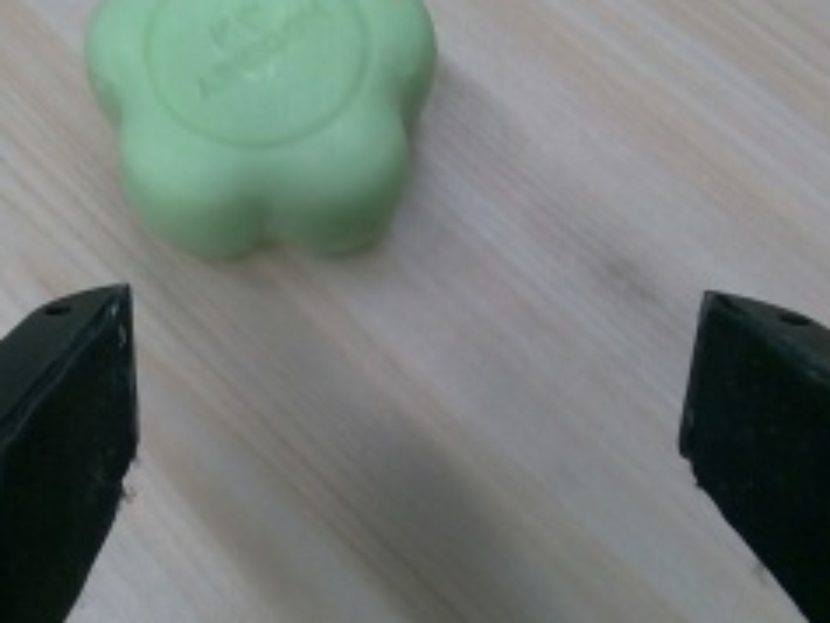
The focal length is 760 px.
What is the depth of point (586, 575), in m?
0.14
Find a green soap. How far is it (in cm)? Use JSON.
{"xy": [260, 50], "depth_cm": 13.2}
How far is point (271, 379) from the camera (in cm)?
15.2
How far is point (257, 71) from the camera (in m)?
0.13
